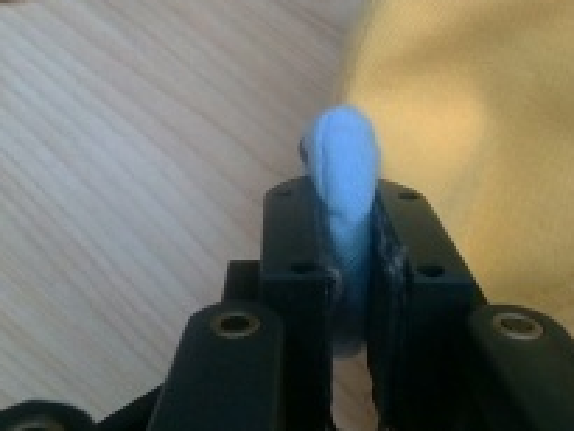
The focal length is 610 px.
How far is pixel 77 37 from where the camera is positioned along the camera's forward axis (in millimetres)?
231

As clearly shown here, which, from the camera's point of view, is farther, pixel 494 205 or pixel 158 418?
pixel 494 205

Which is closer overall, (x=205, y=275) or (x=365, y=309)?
(x=365, y=309)

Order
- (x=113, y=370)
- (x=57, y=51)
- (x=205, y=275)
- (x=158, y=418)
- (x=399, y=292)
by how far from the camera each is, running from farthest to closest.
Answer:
(x=57, y=51), (x=205, y=275), (x=113, y=370), (x=399, y=292), (x=158, y=418)

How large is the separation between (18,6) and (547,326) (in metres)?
0.227

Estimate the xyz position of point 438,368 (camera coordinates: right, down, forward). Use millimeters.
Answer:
(20, 20, 80)

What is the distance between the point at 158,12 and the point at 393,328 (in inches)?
8.10

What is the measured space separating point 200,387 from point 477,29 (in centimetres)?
9.8

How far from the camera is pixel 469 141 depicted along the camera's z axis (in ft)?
0.455

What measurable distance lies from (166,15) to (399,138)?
150mm

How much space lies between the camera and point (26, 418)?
6.1 centimetres

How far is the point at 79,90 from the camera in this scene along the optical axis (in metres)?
0.219

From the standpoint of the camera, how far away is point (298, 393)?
0.081 m

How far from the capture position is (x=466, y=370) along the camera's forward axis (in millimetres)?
74

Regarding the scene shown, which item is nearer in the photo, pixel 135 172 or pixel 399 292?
pixel 399 292

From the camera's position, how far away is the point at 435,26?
0.128 meters

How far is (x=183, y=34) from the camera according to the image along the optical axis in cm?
24.7

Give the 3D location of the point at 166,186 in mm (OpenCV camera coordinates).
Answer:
(-42, -10, 211)

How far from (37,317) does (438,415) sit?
0.442 feet

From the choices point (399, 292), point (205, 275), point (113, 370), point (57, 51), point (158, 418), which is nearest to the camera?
point (158, 418)

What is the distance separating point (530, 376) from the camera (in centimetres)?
6.3

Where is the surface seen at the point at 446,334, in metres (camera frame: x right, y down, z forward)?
(0.020, 0.015, 0.078)

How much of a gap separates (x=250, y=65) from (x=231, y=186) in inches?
2.33
